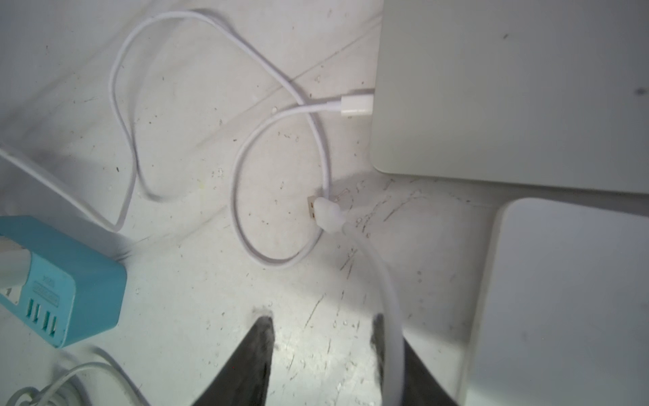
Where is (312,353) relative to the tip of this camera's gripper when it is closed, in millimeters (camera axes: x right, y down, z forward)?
(-5, 33, 38)

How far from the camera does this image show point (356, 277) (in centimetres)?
12.8

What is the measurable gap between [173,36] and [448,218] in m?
0.233

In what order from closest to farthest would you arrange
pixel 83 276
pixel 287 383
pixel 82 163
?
pixel 287 383, pixel 83 276, pixel 82 163

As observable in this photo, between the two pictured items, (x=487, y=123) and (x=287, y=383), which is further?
(x=287, y=383)

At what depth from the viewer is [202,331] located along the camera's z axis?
158 millimetres

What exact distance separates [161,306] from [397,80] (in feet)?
0.699

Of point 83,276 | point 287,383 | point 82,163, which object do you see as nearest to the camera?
point 287,383

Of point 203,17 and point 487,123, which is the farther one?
point 203,17

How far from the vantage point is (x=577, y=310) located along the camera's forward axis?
9.0 cm

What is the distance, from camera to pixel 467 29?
10.7 cm

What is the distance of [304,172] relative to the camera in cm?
14.1

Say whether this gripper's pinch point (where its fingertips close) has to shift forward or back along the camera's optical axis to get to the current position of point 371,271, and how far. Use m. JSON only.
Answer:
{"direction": "forward", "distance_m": 0.030}

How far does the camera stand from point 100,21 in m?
0.210

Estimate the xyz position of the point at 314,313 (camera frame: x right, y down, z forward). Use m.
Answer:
(-0.003, 0.063, 0.134)

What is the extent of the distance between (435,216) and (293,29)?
0.139 metres

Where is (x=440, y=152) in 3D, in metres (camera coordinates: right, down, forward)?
(0.057, -0.021, 0.108)

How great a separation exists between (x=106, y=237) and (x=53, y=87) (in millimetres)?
164

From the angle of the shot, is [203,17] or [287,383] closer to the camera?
[287,383]

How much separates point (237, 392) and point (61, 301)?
7.54 inches

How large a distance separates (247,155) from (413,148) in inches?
4.09

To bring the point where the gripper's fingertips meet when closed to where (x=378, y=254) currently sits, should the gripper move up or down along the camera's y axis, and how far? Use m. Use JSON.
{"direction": "up", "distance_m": 0.023}

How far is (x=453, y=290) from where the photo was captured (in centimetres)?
11.2

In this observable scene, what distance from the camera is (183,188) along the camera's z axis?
0.556ft

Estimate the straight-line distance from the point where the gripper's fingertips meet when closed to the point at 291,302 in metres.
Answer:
0.048

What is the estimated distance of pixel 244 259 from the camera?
0.151 m

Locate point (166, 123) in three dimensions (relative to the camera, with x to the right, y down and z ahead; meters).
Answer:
(-0.120, -0.056, 0.178)
